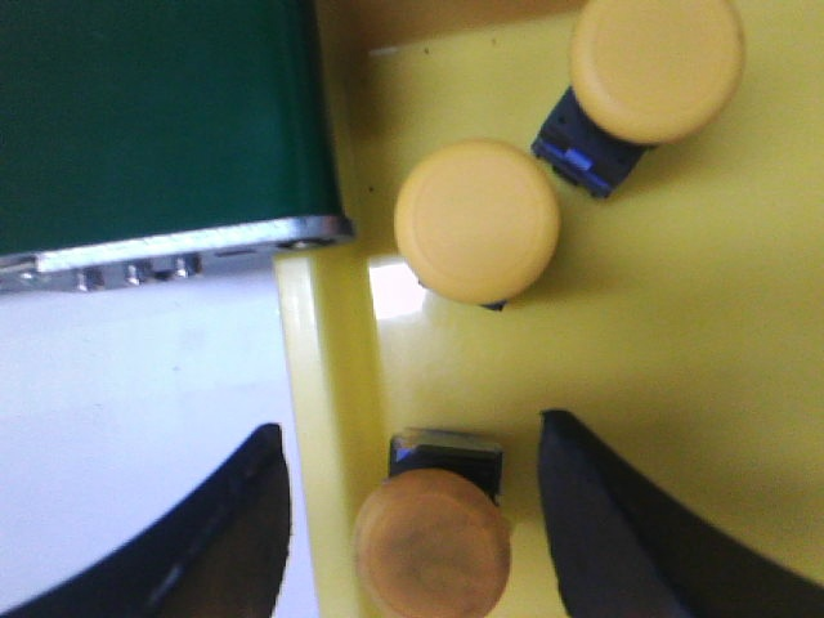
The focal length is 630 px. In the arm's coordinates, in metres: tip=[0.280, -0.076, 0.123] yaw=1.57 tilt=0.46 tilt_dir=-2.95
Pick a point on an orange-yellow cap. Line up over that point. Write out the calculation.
Orange-yellow cap: at (430, 533)
Spot straight below the gripper: (450, 411)
Error right in the image ≈ -0.002 m
Error up in the image ≈ -0.022 m
Image right, in the arm's axes = (cos(yaw), sin(yaw)) = (cos(1.57), sin(1.57)) = (0.001, 1.000)
Image up, in the arm's axes = (-sin(yaw), cos(yaw)) = (-1.000, 0.001)
Move = error right × image right + error up × image up = -0.002 × (0.001, 1.000) + (-0.022) × (-1.000, 0.001) = (0.022, -0.002) m
Target = tip + move = (0.280, -0.076) + (0.022, -0.002) = (0.302, -0.078) m
Distance to move = √(0.022² + (-0.002)²) = 0.022 m
Lined up before moving (within 0.02 m)? 0.022 ≥ 0.02, so no
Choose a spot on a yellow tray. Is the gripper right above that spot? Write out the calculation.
Yellow tray: at (671, 325)
Spot straight below the gripper: (450, 411)
Error right in the image ≈ 0.076 m
Error up in the image ≈ 0.029 m
Image right, in the arm's axes = (cos(yaw), sin(yaw)) = (cos(1.57), sin(1.57)) = (0.001, 1.000)
Image up, in the arm's axes = (-sin(yaw), cos(yaw)) = (-1.000, 0.001)
Move = error right × image right + error up × image up = 0.076 × (0.001, 1.000) + 0.029 × (-1.000, 0.001) = (-0.029, 0.076) m
Target = tip + move = (0.280, -0.076) + (-0.029, 0.076) = (0.251, 0.000) m
Distance to move = √((-0.029)² + 0.076²) = 0.081 m
Lined up (within 0.02 m)? 0.081 ≥ 0.02, so no
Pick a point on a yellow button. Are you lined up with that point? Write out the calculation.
Yellow button: at (657, 63)
Spot straight below the gripper: (450, 411)
Error right in the image ≈ 0.053 m
Error up in the image ≈ 0.085 m
Image right, in the arm's axes = (cos(yaw), sin(yaw)) = (cos(1.57), sin(1.57)) = (0.001, 1.000)
Image up, in the arm's axes = (-sin(yaw), cos(yaw)) = (-1.000, 0.001)
Move = error right × image right + error up × image up = 0.053 × (0.001, 1.000) + 0.085 × (-1.000, 0.001) = (-0.085, 0.053) m
Target = tip + move = (0.280, -0.076) + (-0.085, 0.053) = (0.195, -0.023) m
Distance to move = √((-0.085)² + 0.053²) = 0.100 m
Lined up (within 0.02 m)? 0.100 ≥ 0.02, so no
